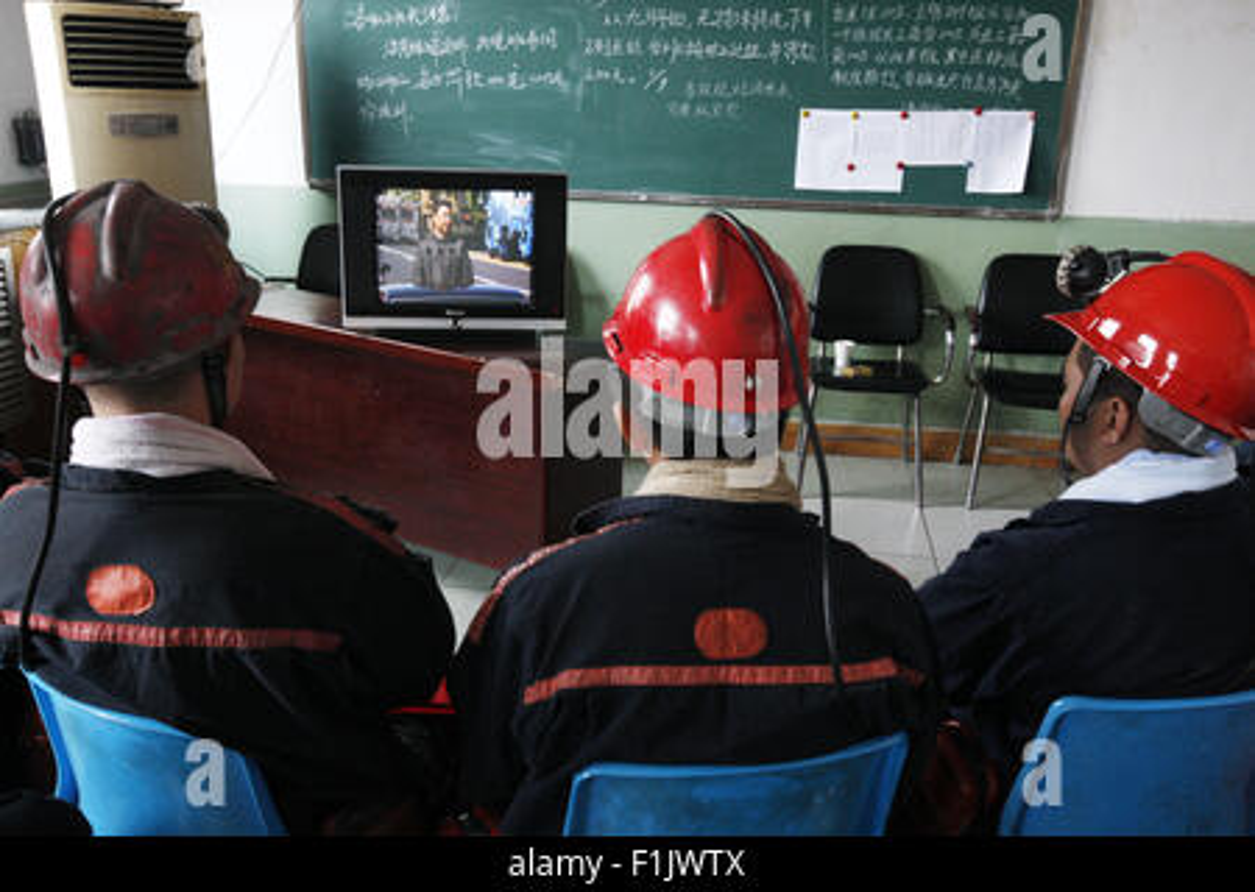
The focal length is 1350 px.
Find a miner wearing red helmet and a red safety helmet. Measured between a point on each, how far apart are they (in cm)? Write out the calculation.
Miner wearing red helmet: at (690, 572), depth ≈ 167.8 cm
Red safety helmet: at (132, 285), depth ≈ 175.7 cm
Gap across the image ≈ 81.2 cm
Depth gap = 175.7 − 167.8 = 7.9 cm
Straight-line distance = √(gap across the image² + depth gap²) = √(81.2² + 7.9²) = 81.6 cm
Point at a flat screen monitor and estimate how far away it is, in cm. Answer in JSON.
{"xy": [453, 249], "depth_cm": 337.6}
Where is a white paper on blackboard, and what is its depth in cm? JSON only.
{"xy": [999, 151], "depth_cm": 436.0}
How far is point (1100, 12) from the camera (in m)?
4.174
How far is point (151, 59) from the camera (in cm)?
391.9
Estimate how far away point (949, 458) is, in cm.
477.1
